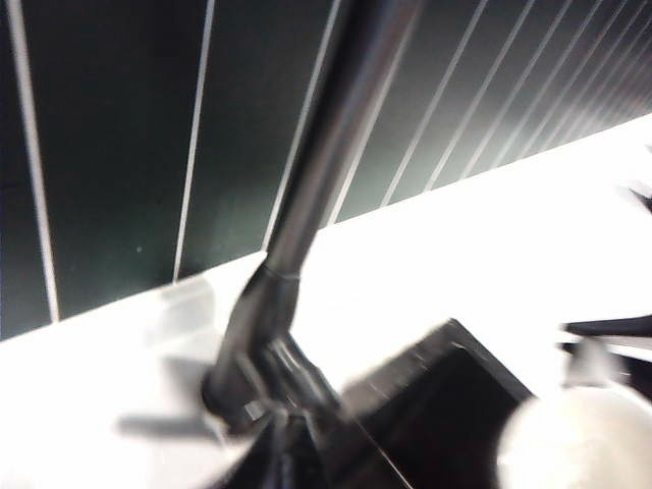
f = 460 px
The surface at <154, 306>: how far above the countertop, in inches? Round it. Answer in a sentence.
Its height is 2in.
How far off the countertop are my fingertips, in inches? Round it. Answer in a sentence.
I'd estimate 9in.
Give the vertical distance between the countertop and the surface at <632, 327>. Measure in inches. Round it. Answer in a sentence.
It's 7in up.
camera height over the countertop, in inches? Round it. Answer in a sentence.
The camera is at 13in.
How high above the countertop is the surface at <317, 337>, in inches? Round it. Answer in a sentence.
It's 0in up.
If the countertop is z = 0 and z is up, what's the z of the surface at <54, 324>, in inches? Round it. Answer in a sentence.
Its height is 2in.
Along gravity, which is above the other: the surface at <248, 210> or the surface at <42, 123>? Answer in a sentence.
It's the surface at <42, 123>.
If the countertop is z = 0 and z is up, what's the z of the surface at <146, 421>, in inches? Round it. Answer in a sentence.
It's 0in up.
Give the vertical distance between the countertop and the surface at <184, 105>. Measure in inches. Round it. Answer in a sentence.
Its height is 8in.
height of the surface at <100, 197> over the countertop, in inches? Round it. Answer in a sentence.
It's 6in up.
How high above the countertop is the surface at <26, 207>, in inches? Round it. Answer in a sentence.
It's 6in up.
